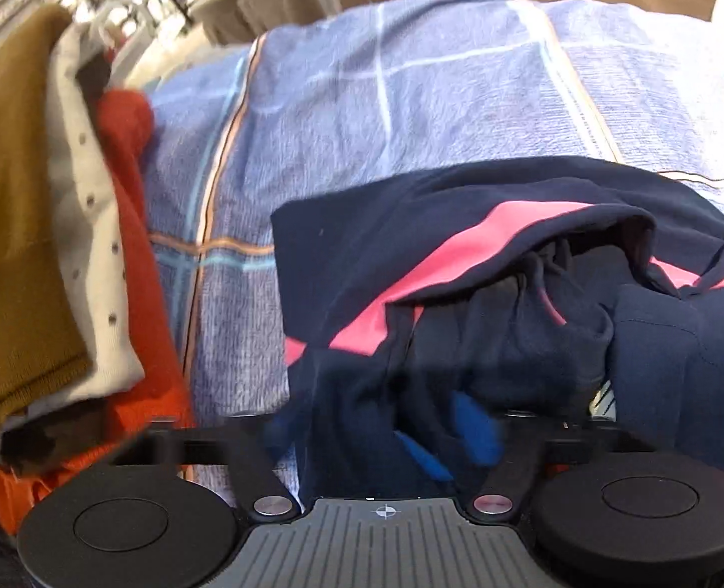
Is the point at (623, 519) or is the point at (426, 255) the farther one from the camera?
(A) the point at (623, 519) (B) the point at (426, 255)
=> B
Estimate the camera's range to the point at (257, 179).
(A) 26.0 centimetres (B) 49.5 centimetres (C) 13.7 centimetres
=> A
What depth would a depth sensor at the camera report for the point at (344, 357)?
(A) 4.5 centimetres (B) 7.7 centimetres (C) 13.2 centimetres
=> C
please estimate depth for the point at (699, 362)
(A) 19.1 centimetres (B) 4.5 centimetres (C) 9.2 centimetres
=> C
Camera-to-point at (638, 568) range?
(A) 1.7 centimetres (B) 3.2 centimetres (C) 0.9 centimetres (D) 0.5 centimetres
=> B
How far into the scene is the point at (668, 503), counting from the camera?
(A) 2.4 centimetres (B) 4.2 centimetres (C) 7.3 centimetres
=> B
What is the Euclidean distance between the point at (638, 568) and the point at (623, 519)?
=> 1.2 centimetres
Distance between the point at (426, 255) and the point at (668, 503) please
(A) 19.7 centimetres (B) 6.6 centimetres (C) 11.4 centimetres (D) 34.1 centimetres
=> C
